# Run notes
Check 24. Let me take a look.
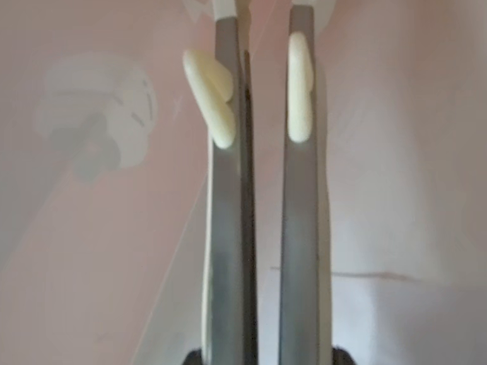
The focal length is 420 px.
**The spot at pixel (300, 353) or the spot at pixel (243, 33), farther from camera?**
The spot at pixel (243, 33)

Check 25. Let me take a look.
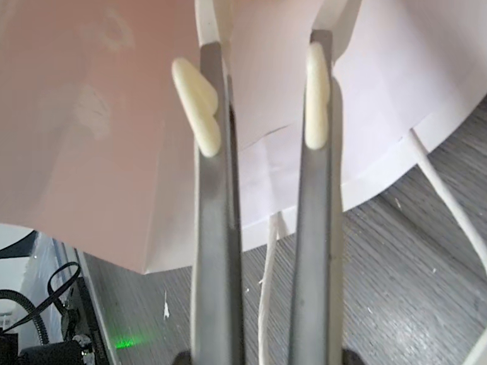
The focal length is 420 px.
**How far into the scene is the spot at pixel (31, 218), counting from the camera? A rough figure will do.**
Approximately 19 cm

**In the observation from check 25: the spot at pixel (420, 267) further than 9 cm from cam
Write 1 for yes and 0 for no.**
1

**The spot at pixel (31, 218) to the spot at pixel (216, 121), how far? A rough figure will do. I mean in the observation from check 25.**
Approximately 13 cm

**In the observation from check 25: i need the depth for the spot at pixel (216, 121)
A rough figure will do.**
Approximately 10 cm

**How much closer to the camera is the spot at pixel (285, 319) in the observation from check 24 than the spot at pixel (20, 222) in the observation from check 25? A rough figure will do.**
11 cm

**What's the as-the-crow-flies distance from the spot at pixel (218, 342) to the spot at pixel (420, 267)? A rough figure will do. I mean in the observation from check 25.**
Approximately 13 cm

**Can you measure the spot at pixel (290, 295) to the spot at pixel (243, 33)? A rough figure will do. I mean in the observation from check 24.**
Approximately 6 cm

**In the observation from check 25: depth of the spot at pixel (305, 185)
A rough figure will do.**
Approximately 10 cm

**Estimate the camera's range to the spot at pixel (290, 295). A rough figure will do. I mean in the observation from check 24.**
Approximately 9 cm

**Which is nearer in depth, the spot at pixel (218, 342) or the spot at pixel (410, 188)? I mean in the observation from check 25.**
The spot at pixel (218, 342)

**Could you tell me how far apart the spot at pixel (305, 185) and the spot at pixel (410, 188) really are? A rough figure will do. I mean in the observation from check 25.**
Approximately 11 cm

